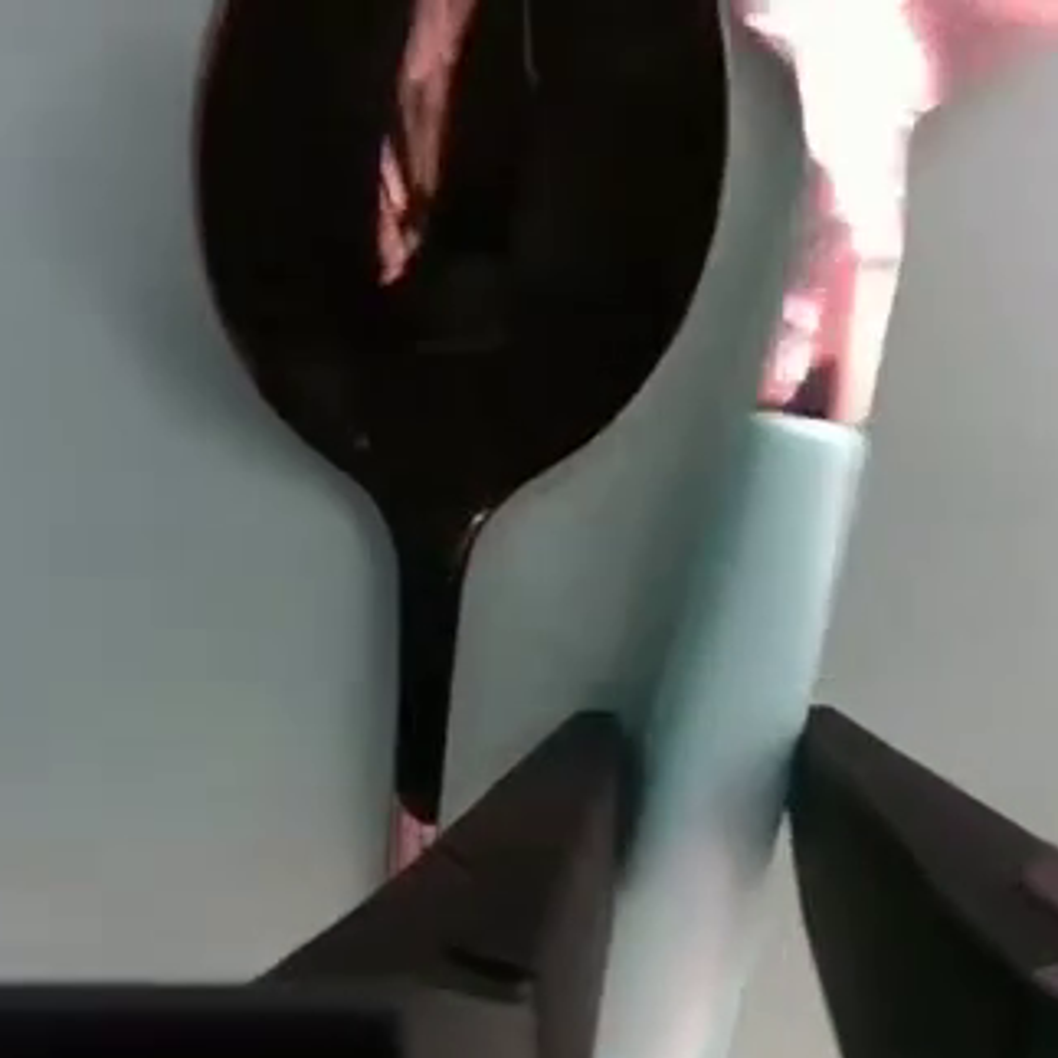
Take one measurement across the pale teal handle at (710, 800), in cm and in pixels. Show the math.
Physical size ≈ 1.3 cm
Edge pixels: (648, 786), (778, 816)
Size in the image = √((778 - 648)² + (816 - 786)²) = 133 px
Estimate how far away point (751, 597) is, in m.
0.093
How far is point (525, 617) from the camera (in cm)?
9.5
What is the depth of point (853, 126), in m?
0.085
